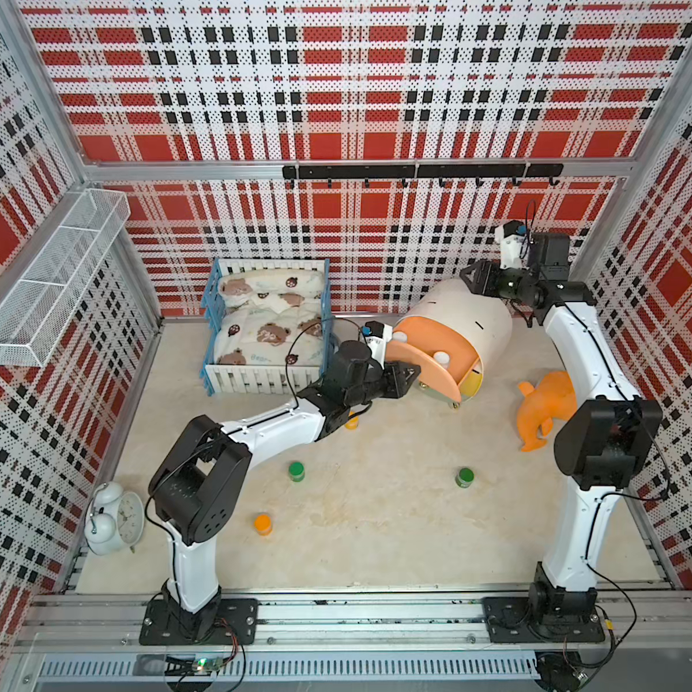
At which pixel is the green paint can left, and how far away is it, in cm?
(296, 470), 90.2 cm
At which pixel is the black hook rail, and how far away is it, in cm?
(291, 173), 89.7 cm
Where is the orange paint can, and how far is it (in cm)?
(263, 526), 83.2 cm
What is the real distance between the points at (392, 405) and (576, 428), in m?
0.520
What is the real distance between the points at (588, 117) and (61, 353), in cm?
117.4
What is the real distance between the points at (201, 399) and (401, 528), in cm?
57.0
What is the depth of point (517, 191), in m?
0.983
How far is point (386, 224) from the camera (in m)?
1.061
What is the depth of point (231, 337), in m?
1.074
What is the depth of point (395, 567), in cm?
81.1
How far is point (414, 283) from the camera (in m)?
1.217
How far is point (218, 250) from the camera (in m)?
1.128
